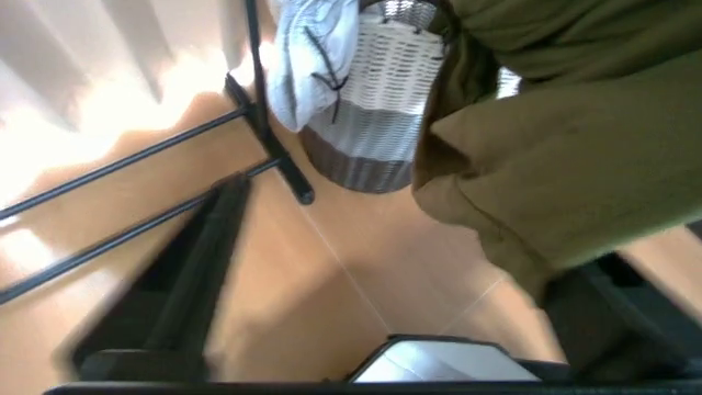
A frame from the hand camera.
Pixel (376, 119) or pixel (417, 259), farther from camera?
Pixel (417, 259)
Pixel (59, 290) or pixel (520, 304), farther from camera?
Pixel (520, 304)
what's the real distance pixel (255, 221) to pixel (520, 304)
Around 61.2 cm
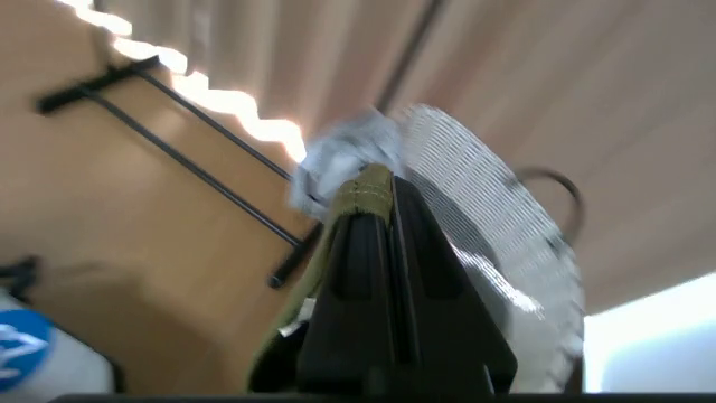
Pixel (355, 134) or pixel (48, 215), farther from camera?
Pixel (48, 215)
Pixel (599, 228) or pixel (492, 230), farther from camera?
Pixel (599, 228)
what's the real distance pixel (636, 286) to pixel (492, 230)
Around 50.5 cm
